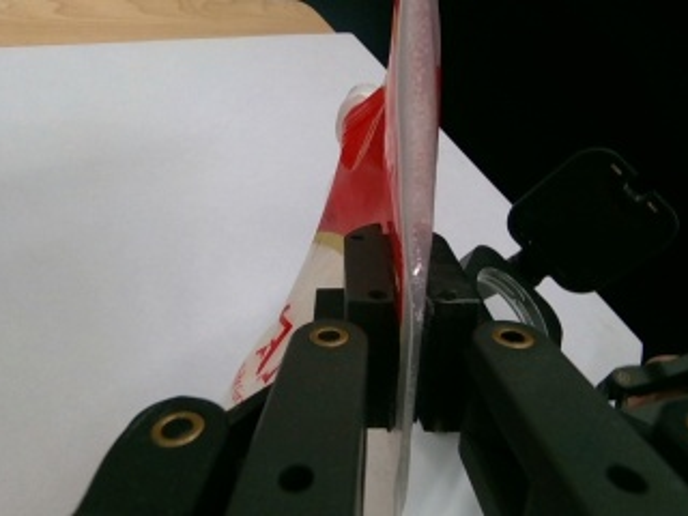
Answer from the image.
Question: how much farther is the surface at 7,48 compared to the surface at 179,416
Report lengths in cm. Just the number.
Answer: 20.6

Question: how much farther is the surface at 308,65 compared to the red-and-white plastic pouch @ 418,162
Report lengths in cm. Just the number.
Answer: 35.7

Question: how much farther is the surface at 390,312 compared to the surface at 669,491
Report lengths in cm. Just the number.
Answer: 3.7

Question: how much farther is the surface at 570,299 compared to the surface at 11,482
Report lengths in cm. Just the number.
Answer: 32.2

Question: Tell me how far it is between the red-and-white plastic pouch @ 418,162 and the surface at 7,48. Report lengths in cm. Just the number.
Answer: 29.0

